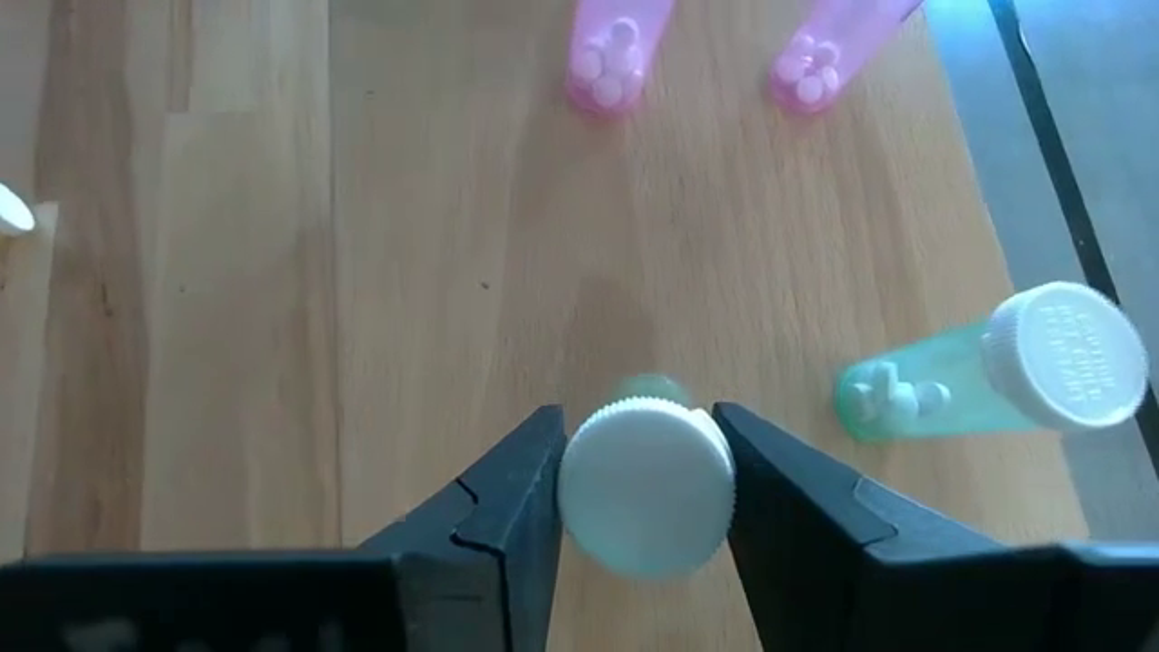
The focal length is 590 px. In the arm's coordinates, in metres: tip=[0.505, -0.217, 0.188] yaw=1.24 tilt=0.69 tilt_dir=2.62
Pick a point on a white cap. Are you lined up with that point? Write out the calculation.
White cap: pixel (1063, 354)
Where the gripper would land, going straight down: (648, 426)
Error right in the image ≈ 0.069 m
Error up in the image ≈ 0.011 m
Image right, in the arm's axes = (cos(yaw), sin(yaw)) = (cos(1.24), sin(1.24)) = (0.325, 0.946)
Image up, in the arm's axes = (-sin(yaw), cos(yaw)) = (-0.946, 0.325)
Move = error right × image right + error up × image up = 0.069 × (0.325, 0.946) + 0.011 × (-0.946, 0.325) = (0.012, 0.069) m
Target = tip + move = (0.505, -0.217) + (0.012, 0.069) = (0.517, -0.148) m
Distance to move = √(0.012² + 0.069²) = 0.070 m
Lined up (within 0.02 m)? 0.070 ≥ 0.02, so no
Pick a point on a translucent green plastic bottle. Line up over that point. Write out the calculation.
Translucent green plastic bottle: pixel (1033, 370)
Where the gripper would land, going straight down: (648, 426)
Error right in the image ≈ 0.063 m
Error up in the image ≈ 0.008 m
Image right, in the arm's axes = (cos(yaw), sin(yaw)) = (cos(1.24), sin(1.24)) = (0.325, 0.946)
Image up, in the arm's axes = (-sin(yaw), cos(yaw)) = (-0.946, 0.325)
Move = error right × image right + error up × image up = 0.063 × (0.325, 0.946) + 0.008 × (-0.946, 0.325) = (0.013, 0.062) m
Target = tip + move = (0.505, -0.217) + (0.013, 0.062) = (0.518, -0.155) m
Distance to move = √(0.013² + 0.062²) = 0.063 m
Lined up before moving (within 0.02 m)? 0.063 ≥ 0.02, so no
